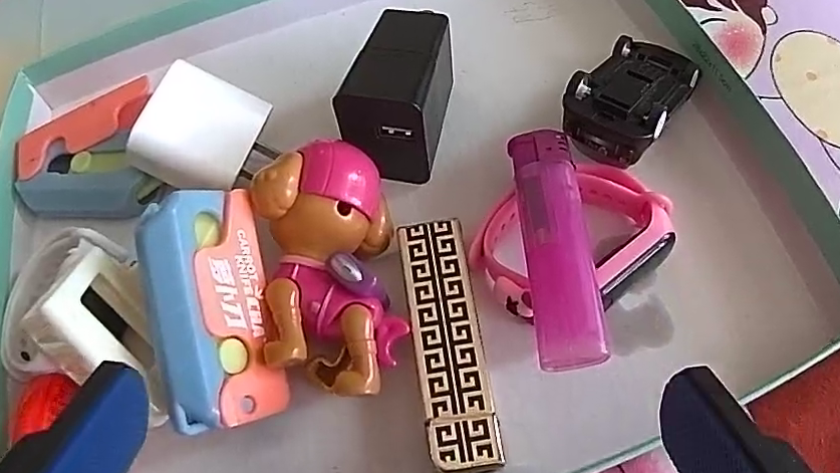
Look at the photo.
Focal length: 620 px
<question>Checking: how far is the purple lighter at (x=568, y=313) from my camera right now? I need it in cm.</question>
<answer>Close to 16 cm.</answer>
<question>open gripper how much for the purple lighter at (x=568, y=313)? I need it in cm.</question>
<answer>Around 2 cm across.</answer>
